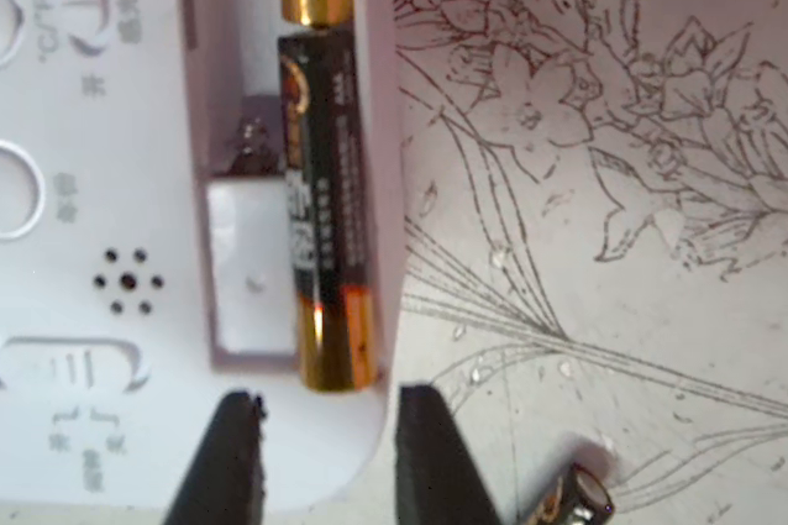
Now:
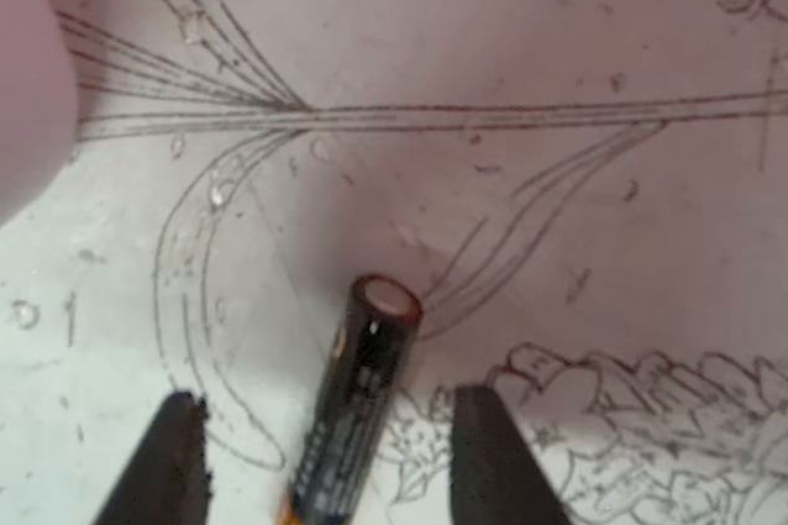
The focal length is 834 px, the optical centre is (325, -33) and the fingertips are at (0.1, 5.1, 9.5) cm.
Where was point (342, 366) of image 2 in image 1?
[543, 522]
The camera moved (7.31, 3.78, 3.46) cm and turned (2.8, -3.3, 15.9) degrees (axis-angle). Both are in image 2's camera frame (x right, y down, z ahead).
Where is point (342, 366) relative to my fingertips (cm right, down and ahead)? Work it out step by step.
Match in image 1: (543, 522)
Lens distortion: small
Without the rotation = (543, 522) rotated by (-2.8, 3.3, -15.9) degrees = (762, 502)
Shift in x = 762 - 342 = 420 px
Pixels from centre = 762 - 325 = 437 px
Depth = (focal length × move right - pixels from centre × move ahead) / shift = (834 × 7.31 - 437 × 3.46) / 420 = (6096.54 - 1512.02) / 420 = 4584.52 / 420 = 10.9 cm
Right of the camera ≈ 0.2 cm
Down from the camera ≈ 4.9 cm
Offset = (right, down, depth) - fingertips = (0.2, 4.9, 10.9) - (0.1, 5.1, 9.5) = (0.1, -0.2, 1.4) cm
Is that point where the fingertips would close? maybe
